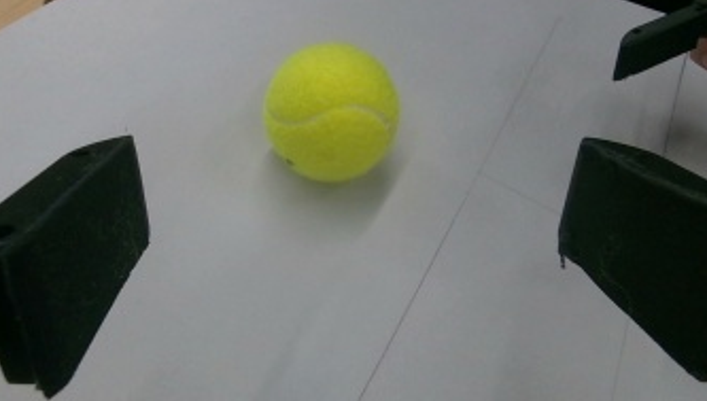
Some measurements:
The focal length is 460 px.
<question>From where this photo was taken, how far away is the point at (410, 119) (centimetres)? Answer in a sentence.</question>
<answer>The camera is separated from the point at (410, 119) by 28.4 centimetres.</answer>
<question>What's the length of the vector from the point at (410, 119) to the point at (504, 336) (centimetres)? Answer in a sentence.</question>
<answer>The distance of the point at (410, 119) from the point at (504, 336) is about 13.6 centimetres.</answer>
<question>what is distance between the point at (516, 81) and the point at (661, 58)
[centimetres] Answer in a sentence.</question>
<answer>A straight line from the point at (516, 81) to the point at (661, 58) would be 9.0 centimetres long.</answer>
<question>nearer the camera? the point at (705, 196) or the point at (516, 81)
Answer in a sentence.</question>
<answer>Checking the point at (705, 196) against the point at (516, 81), the one with less depth is the point at (705, 196).</answer>
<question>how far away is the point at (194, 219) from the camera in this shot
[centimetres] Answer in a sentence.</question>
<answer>The point at (194, 219) lies at roughly 22.1 centimetres from the camera.</answer>
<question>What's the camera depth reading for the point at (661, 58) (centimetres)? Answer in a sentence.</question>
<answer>From the lens, the point at (661, 58) is about 24.1 centimetres away.</answer>
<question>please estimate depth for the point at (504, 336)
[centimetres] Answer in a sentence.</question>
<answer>In camera coordinates, the point at (504, 336) has a depth of 21.3 centimetres.</answer>
